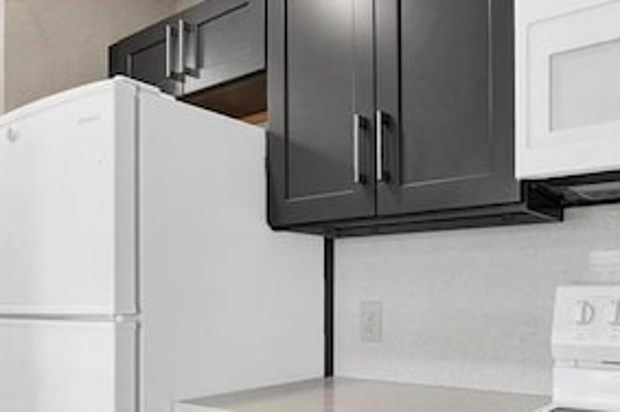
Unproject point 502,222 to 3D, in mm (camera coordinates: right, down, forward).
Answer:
(526, 49, 1619)

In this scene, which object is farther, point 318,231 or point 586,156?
point 318,231

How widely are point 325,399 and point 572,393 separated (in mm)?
624

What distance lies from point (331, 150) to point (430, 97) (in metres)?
0.32

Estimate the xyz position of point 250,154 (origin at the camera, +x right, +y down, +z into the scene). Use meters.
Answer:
(-0.16, -0.14, 1.83)

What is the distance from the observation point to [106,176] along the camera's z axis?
1.48 metres

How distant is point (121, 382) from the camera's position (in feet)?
4.64

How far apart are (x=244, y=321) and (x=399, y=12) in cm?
92

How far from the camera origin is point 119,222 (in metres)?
1.46

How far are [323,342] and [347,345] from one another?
0.08 metres

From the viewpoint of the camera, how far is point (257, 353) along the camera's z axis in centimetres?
175

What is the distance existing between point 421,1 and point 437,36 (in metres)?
0.11

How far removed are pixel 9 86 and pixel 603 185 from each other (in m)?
1.95

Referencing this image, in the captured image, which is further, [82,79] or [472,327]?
[82,79]

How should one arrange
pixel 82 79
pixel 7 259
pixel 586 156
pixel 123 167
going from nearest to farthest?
pixel 586 156, pixel 123 167, pixel 7 259, pixel 82 79

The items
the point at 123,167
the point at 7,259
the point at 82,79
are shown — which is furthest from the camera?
the point at 82,79

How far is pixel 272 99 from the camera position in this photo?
6.17ft

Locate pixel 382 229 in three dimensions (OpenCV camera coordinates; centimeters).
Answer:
(23, 8, 185)

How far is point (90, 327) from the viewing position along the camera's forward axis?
1466mm

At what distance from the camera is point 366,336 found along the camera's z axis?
1940 millimetres

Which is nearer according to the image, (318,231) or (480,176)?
(480,176)

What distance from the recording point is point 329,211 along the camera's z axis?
1.68 metres

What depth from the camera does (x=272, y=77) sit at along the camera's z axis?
1.88 metres
